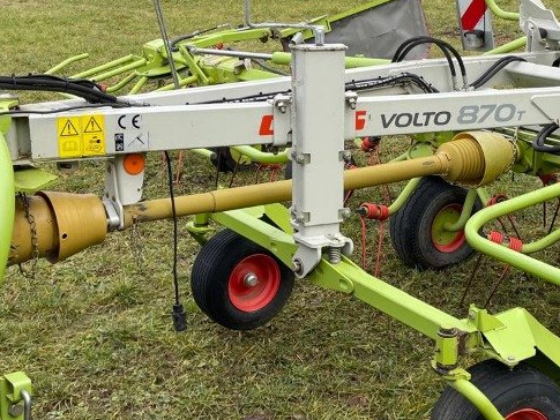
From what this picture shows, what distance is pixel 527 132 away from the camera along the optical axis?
3833mm

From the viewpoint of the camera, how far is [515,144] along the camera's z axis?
3.59 meters

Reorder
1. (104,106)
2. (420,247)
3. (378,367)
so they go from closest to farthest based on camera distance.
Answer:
(104,106) → (378,367) → (420,247)

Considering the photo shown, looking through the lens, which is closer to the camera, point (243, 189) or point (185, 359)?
point (243, 189)

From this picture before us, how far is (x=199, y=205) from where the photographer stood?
292cm

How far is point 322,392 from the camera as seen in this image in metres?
3.54

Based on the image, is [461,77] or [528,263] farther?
[461,77]

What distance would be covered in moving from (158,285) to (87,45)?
7381 mm

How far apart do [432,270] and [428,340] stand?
2.49 ft

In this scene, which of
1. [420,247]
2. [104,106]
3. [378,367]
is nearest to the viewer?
[104,106]

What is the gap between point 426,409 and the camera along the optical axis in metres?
3.35

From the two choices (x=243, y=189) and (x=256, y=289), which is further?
(x=256, y=289)

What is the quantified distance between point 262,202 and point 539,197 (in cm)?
93

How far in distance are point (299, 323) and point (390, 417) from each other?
86 centimetres

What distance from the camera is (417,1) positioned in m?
5.97

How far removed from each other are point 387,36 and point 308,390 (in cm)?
309

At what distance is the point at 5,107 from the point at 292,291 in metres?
1.99

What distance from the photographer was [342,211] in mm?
2942

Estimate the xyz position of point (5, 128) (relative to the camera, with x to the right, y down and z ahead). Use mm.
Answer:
(-709, -214, 2529)

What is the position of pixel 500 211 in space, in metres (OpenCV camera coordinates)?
(0.73, 0.01, 3.00)

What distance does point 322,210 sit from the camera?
2.89 meters

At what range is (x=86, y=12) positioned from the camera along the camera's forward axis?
14795 mm

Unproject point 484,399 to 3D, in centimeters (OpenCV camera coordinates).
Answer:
(57, 53, 255)
